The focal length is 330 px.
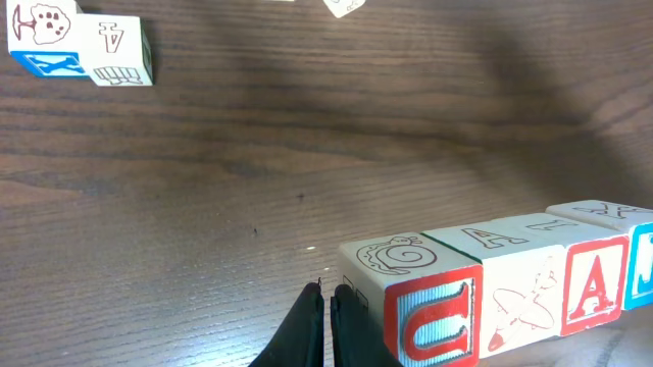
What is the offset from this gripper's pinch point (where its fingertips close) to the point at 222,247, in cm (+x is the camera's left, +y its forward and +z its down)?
(6.5, 11.1, 0.6)

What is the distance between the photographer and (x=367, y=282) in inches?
3.20

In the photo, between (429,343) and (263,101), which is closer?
(429,343)

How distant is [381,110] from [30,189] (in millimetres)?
225

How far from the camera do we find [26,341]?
0.560 ft

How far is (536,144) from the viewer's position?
0.298 meters

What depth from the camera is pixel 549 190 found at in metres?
0.294

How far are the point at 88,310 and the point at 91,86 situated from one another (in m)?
0.130

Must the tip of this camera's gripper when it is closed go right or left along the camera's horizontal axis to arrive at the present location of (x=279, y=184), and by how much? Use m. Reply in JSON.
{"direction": "left", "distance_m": 0.033}

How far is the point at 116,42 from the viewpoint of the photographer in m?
0.177

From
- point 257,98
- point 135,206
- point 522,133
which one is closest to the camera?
point 135,206

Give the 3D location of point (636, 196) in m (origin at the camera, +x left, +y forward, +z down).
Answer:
(-0.307, 0.328, 0.013)

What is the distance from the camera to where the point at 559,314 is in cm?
9.7

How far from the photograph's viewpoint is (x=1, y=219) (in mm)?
175

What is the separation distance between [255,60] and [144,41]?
6.9 cm

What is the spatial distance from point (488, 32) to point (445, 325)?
0.303 m

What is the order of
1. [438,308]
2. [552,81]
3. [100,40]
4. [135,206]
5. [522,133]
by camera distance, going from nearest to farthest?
[438,308]
[100,40]
[135,206]
[522,133]
[552,81]

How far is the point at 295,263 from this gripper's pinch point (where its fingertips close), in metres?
0.126

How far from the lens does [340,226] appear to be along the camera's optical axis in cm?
23.1

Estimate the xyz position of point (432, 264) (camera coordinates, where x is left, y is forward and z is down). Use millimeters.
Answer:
(-26, 84, 20)

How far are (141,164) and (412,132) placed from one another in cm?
19.1

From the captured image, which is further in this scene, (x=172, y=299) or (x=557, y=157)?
(x=557, y=157)

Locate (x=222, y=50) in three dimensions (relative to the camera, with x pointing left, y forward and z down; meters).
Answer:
(0.072, 0.224, -0.091)

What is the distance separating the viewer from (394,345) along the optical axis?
7.7 cm

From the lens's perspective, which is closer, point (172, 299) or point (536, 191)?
point (172, 299)

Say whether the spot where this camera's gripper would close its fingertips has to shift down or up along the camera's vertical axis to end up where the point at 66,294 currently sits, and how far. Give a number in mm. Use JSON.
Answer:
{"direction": "down", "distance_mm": 27}

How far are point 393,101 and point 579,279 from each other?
18.8 centimetres
